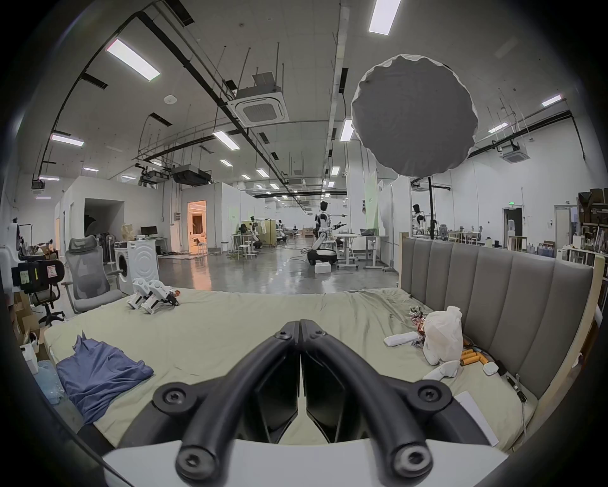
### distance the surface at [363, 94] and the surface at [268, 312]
about 140.9 centimeters

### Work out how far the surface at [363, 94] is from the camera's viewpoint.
about 82.7 centimeters

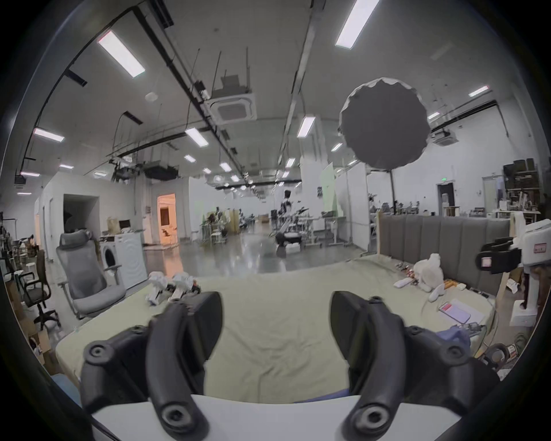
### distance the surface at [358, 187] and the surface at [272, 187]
about 566.4 centimeters

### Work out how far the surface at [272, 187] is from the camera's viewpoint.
about 831.5 centimeters

